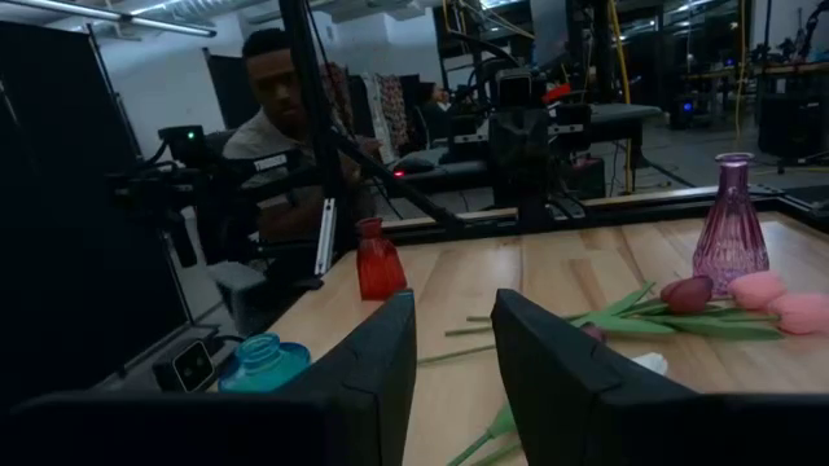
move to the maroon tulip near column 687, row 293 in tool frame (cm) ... right: 24.3; down: 13.6; forward: 25.4
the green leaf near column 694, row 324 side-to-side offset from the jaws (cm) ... right: 24.5
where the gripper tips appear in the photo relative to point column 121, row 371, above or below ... above
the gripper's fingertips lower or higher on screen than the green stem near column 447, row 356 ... higher
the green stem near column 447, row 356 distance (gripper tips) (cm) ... 33.7
